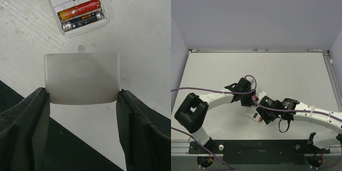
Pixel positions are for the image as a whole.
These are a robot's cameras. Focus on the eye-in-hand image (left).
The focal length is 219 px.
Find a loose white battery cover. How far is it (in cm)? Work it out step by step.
Location: (82, 77)
Edge pixels: (45, 80), (119, 77)
Size in the image = √((119 - 45)² + (80 - 77)²) = 74 px
Actual size ≈ 4.8 cm
Depth = focal length × actual size / size in the image = 219 × 4.8 / 74 = 14.2 cm
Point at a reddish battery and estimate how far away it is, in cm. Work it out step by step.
Location: (79, 8)
Edge pixels: (61, 16), (99, 2)
Size in the image = √((99 - 61)² + (16 - 2)²) = 40 px
Actual size ≈ 4.2 cm
Depth = focal length × actual size / size in the image = 219 × 4.2 / 40 = 23.0 cm
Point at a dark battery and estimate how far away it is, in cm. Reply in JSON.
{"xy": [82, 21], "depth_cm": 22.8}
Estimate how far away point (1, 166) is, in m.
0.061
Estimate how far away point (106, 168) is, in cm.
29.9
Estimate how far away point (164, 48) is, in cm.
24.8
